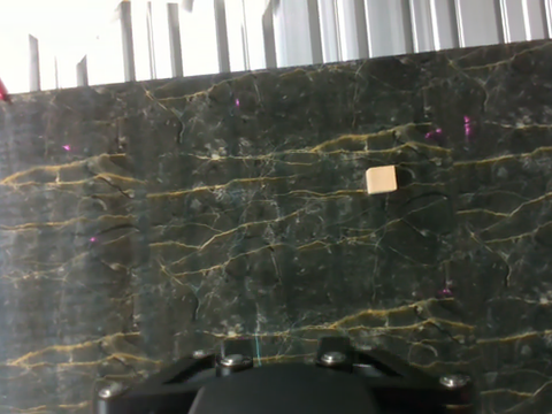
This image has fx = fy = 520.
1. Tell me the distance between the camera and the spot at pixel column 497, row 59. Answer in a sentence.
The spot at pixel column 497, row 59 appears at a camera distance of 0.435 meters.
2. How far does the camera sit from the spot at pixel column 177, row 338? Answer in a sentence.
From the look of it, the spot at pixel column 177, row 338 is 0.424 meters from the camera.
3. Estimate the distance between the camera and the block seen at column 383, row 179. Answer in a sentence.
The block seen at column 383, row 179 sits 0.415 meters from the camera.
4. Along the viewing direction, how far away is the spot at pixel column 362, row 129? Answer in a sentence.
In camera coordinates, the spot at pixel column 362, row 129 has a depth of 0.434 meters.
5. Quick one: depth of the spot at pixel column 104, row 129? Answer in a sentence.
The z-distance from the camera to the spot at pixel column 104, row 129 is 0.437 meters.
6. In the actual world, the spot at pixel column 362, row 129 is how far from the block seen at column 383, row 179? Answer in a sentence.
From the spot at pixel column 362, row 129 to the block seen at column 383, row 179 it is 0.049 meters.
